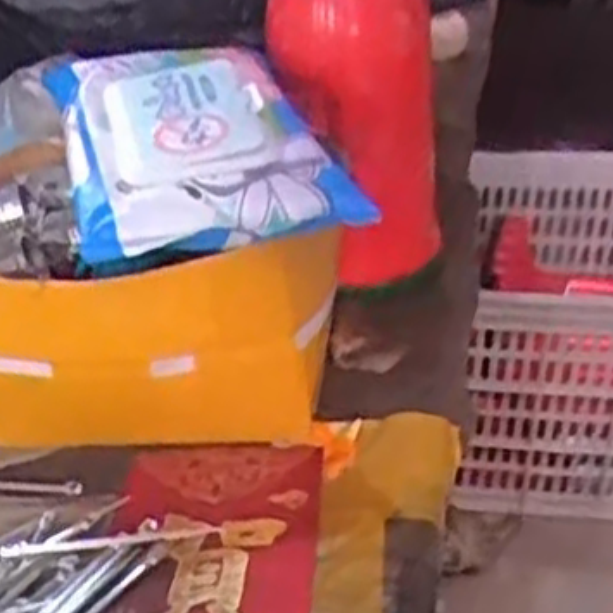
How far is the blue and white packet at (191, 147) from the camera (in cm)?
48.8
